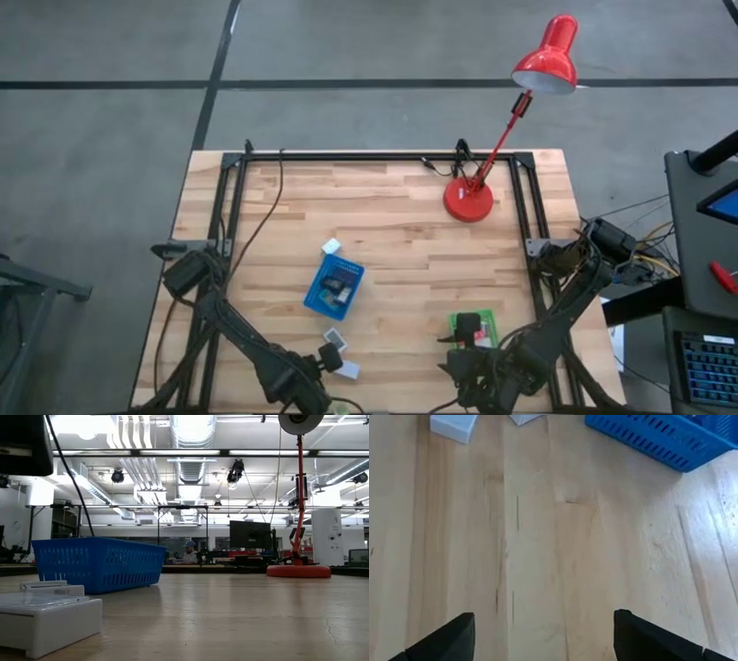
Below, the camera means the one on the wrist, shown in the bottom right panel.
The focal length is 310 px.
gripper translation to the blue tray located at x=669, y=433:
right 13cm, then up 8cm, then forward 22cm
